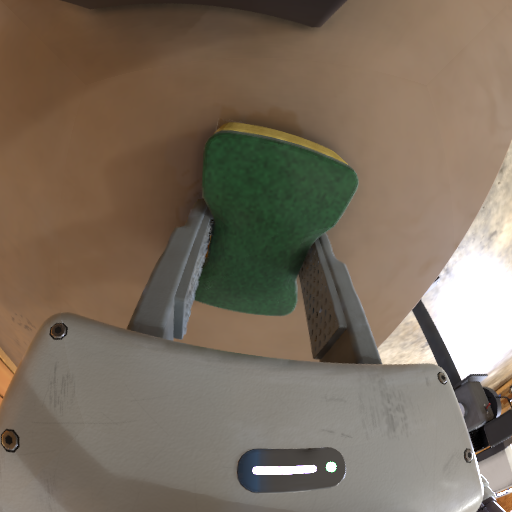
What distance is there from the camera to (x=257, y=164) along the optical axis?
0.307ft

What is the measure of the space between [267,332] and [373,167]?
15.1cm

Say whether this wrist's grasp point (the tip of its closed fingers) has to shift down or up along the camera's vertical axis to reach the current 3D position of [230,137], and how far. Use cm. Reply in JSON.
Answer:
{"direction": "up", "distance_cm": 2.4}

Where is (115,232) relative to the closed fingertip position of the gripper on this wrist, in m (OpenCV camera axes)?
(-0.095, 0.005, 0.006)

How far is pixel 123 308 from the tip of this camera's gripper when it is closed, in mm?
143

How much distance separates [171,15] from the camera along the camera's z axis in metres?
0.077

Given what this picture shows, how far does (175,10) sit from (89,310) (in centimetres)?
24.2

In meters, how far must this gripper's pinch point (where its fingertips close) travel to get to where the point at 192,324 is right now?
0.112

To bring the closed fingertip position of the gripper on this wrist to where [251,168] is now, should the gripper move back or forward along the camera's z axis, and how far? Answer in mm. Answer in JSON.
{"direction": "back", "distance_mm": 50}

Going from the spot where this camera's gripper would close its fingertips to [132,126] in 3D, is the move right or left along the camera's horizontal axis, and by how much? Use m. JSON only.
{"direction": "left", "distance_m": 0.067}

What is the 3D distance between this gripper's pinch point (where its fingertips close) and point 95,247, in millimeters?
119

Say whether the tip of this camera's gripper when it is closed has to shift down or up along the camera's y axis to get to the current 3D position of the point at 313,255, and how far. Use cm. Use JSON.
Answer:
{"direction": "down", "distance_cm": 2.1}

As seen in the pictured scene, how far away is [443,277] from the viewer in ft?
4.432

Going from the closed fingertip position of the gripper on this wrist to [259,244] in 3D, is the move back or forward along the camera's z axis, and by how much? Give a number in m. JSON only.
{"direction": "back", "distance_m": 0.029}

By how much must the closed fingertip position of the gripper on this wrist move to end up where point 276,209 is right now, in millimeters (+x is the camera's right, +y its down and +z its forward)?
(7, 1, -40)

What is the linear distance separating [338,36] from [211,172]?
92mm

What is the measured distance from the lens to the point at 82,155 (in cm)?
11.8

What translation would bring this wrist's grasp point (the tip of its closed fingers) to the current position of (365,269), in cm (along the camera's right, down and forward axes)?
(7.5, 3.0, 2.0)

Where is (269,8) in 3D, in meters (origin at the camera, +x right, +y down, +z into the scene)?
(0.006, -0.101, 0.068)

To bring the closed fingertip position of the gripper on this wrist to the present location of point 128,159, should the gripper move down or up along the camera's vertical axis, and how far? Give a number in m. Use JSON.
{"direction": "up", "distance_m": 0.033}
